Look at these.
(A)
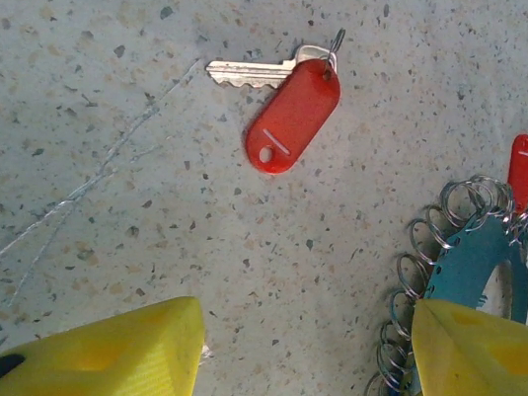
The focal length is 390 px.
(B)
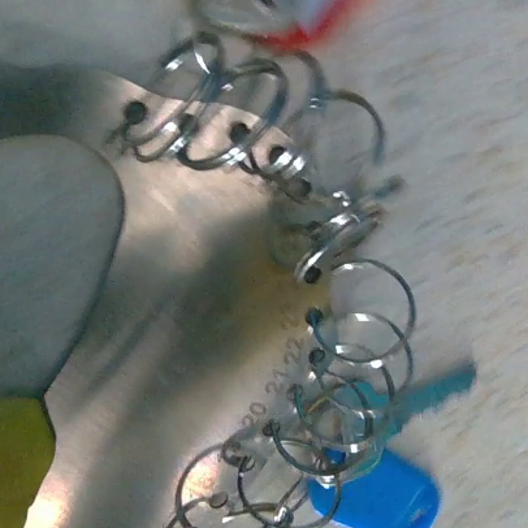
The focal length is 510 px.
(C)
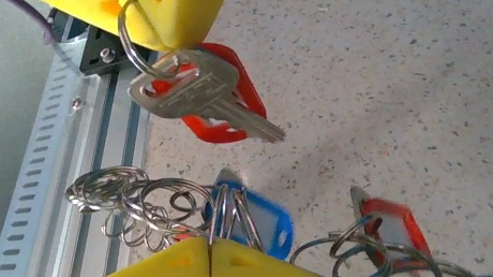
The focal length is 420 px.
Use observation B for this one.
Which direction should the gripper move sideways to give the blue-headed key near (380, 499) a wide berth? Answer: left
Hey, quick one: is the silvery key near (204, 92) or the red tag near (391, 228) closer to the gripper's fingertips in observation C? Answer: silvery key
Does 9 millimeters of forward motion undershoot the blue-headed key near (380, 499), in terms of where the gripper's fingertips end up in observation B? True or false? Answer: true
